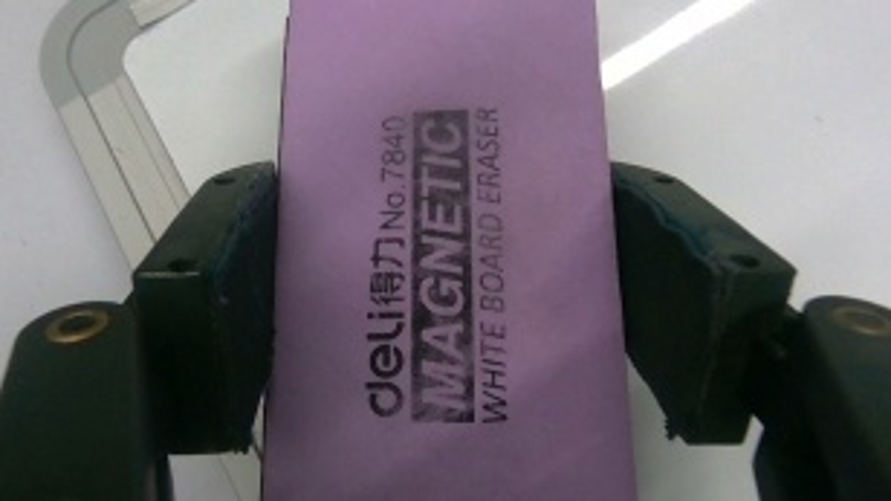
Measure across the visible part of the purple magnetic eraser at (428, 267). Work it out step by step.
True size: about 5.0 cm
Endpoints: (279, 267), (614, 267)
Apparent size = 614 - 279 = 335 px
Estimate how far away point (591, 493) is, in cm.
8.2
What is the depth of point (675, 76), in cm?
12.3
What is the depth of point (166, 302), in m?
0.07
